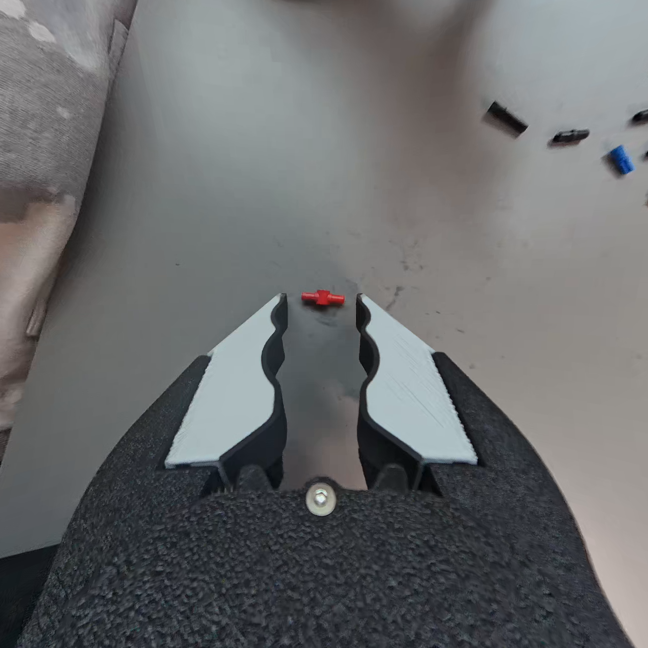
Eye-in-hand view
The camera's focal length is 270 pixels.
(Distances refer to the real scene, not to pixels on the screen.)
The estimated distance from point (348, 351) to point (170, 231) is 0.13m.
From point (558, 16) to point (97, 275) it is 0.31m.
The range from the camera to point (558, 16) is 0.16m.
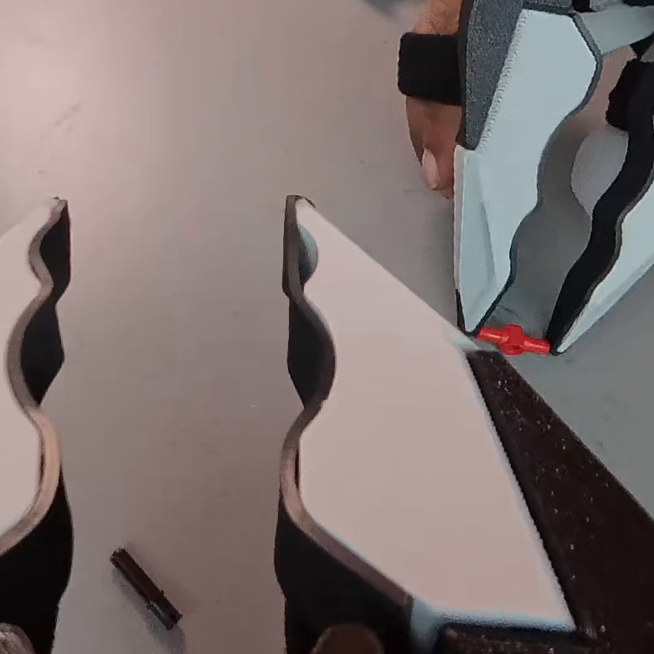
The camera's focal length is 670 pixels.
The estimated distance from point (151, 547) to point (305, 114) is 0.19m.
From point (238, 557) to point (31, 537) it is 0.13m.
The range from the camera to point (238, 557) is 0.19m.
